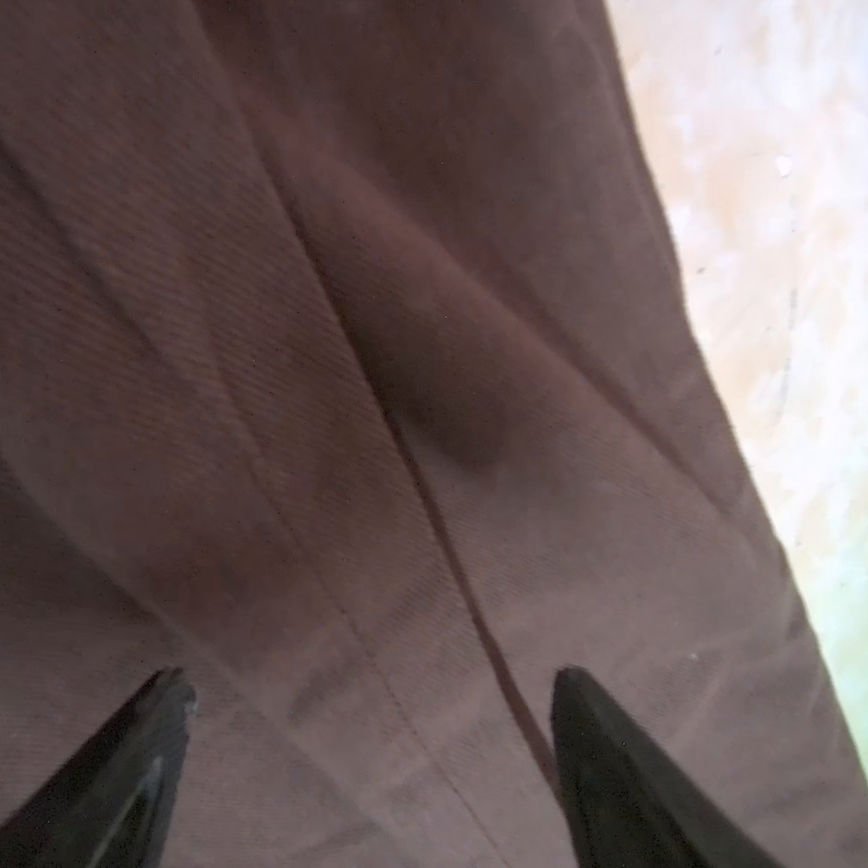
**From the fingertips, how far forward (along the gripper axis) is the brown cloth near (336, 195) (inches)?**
2 in

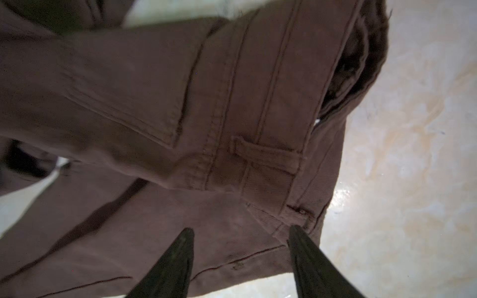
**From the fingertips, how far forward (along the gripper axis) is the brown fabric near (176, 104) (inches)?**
3 in

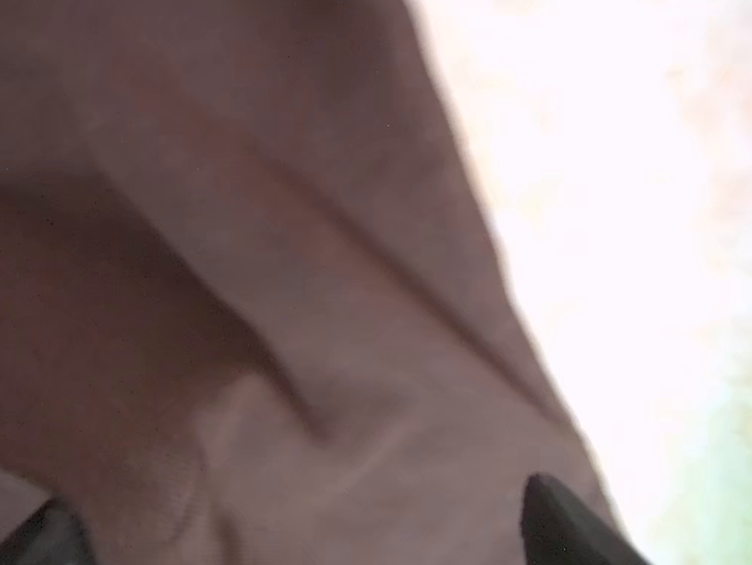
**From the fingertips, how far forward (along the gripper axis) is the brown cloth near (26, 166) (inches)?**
3 in

